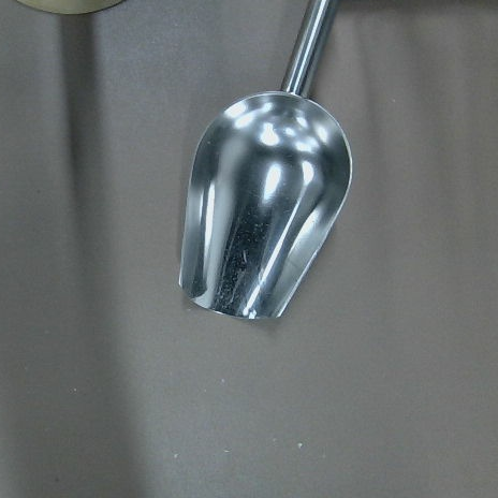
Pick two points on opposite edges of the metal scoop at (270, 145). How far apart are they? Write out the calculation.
Actual span ~ 9.1 cm
Opposite edges: (206, 131), (351, 163)
Span in the image = sqrt((351 - 206)**2 + (163 - 131)**2) = 148 px
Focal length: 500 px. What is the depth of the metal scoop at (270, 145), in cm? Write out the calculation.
Depth = focal length * actual span / span in the image = 500 * 9.1 / 148 = 30.7 cm
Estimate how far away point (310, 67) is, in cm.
30.7
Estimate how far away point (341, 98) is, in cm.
34.0
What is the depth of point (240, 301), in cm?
32.7
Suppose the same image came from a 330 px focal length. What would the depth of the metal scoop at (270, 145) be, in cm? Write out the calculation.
Depth = focal length * actual span / span in the image = 330 * 9.1 / 148 = 20.3 cm
